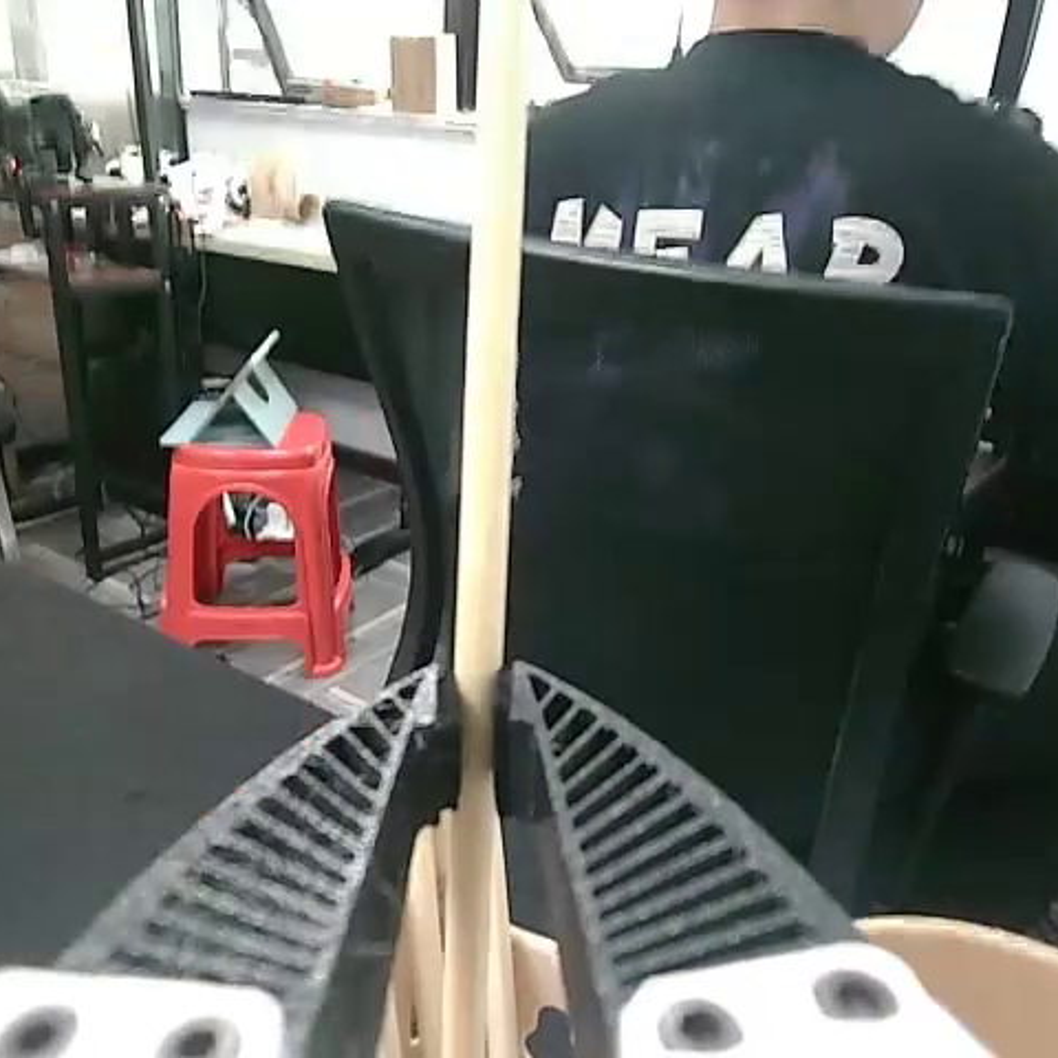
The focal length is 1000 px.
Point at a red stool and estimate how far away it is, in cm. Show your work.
Location: (294, 472)
Edge pixels: (168, 535), (340, 546)
Span in pixels = sqrt((340 - 168)^2 + (546 - 535)^2) = 172 px
Real span: about 29.0 cm
Distance from the camera = focal length * real span / span in pixels = 1000 * 29.0 / 172 = 168.6 cm
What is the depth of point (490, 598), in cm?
13.3
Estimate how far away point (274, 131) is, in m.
2.29
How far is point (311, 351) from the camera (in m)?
2.16
